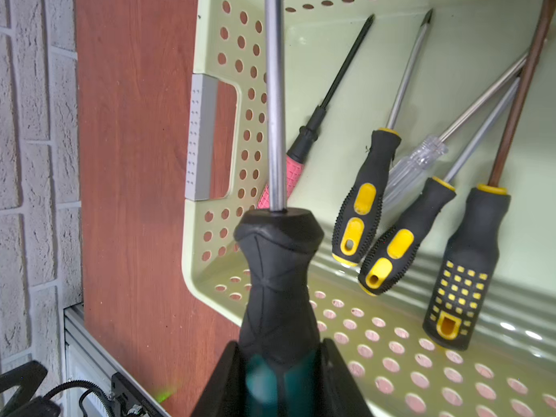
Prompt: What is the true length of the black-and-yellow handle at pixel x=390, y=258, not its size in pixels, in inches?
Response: 3.2 inches

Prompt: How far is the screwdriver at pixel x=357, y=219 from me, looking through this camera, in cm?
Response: 17.8 centimeters

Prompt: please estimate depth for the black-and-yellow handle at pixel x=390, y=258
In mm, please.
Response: 174 millimeters

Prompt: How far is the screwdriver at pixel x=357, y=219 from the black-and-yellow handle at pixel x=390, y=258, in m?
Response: 0.031 meters

